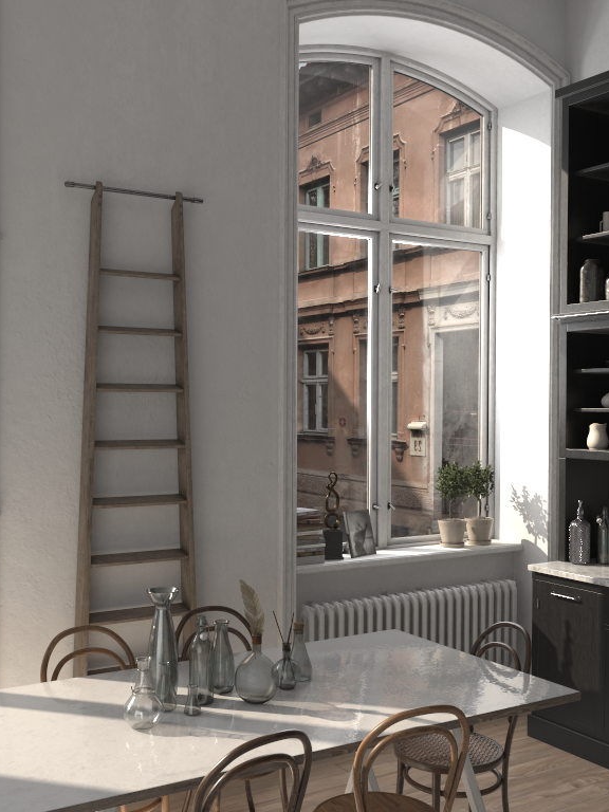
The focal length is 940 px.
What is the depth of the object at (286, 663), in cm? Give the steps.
Endpoints: (279, 622), (288, 689)
Real size ≈ 24.8 cm
Size in the image = √((288 − 279)² + (689 − 622)²) = 68 px
Distance = focal length × real size / size in the image = 940 × 24.8 / 68 = 342.8 cm
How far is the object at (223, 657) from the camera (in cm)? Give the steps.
Endpoints: (223, 619), (223, 695)
Real size ≈ 27.4 cm
Size in the image = 695 − 619 = 76 px
Distance = focal length × real size / size in the image = 940 × 27.4 / 76 = 338.9 cm
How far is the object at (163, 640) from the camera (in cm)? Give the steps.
Endpoints: (165, 586), (165, 707)
Real size ≈ 42.6 cm
Size in the image = 707 − 586 = 121 px
Distance = focal length × real size / size in the image = 940 × 42.6 / 121 = 330.9 cm
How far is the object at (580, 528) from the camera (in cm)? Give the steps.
Endpoints: (579, 499), (579, 564)
Real size ≈ 35.7 cm
Size in the image = 564 − 499 = 65 px
Distance = focal length × real size / size in the image = 940 × 35.7 / 65 = 516.3 cm
